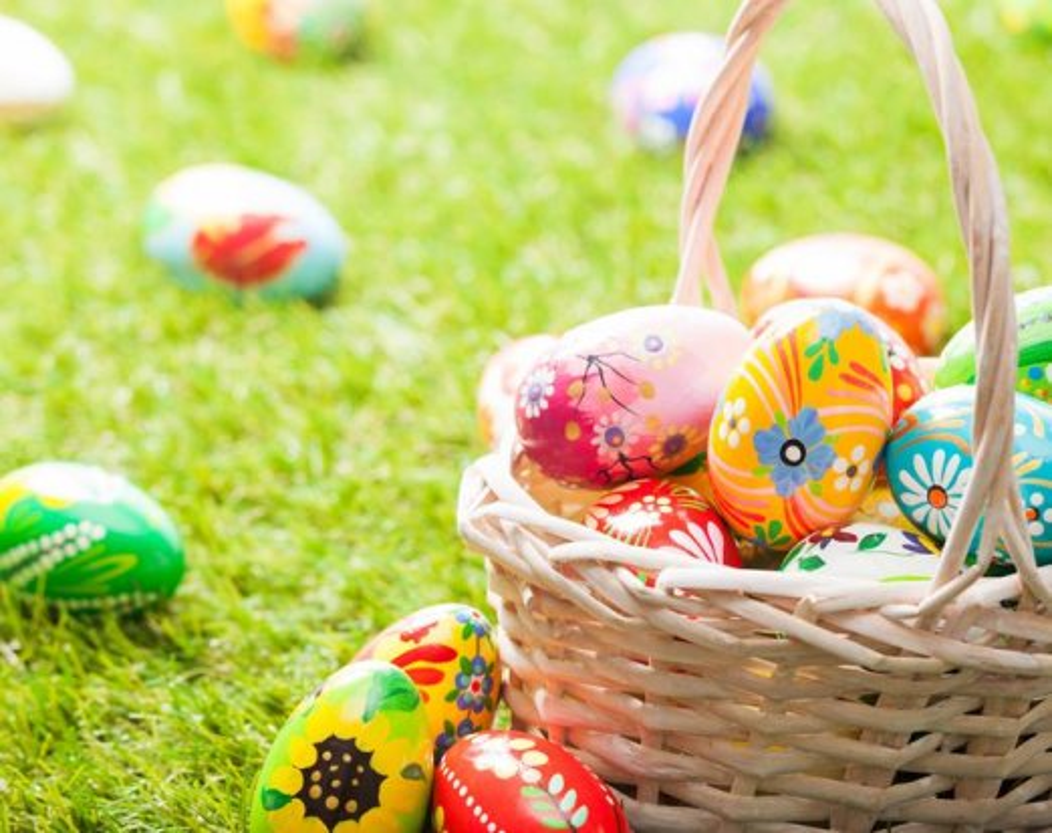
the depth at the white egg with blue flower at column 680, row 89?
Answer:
around 90.2 cm
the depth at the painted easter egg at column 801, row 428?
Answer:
around 55.6 cm
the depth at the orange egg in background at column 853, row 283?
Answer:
around 73.8 cm
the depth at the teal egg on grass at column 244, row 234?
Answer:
around 79.6 cm
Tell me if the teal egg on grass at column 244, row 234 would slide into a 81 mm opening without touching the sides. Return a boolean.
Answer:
true
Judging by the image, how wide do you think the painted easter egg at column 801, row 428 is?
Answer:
around 3.6 cm
